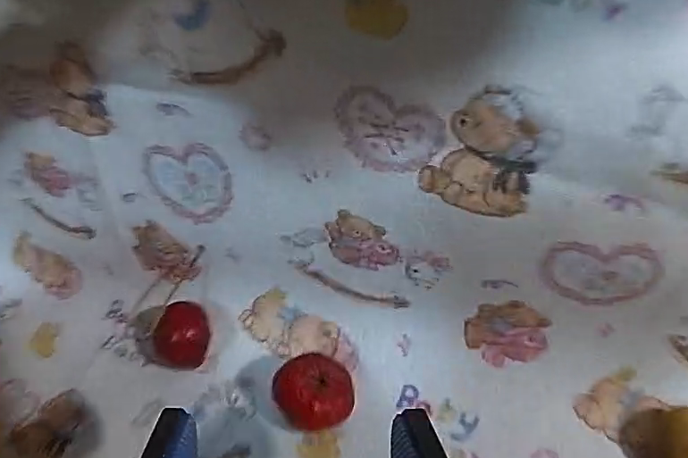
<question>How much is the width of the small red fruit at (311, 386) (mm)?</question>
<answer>26 mm.</answer>
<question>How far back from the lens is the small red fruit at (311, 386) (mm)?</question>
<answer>177 mm.</answer>
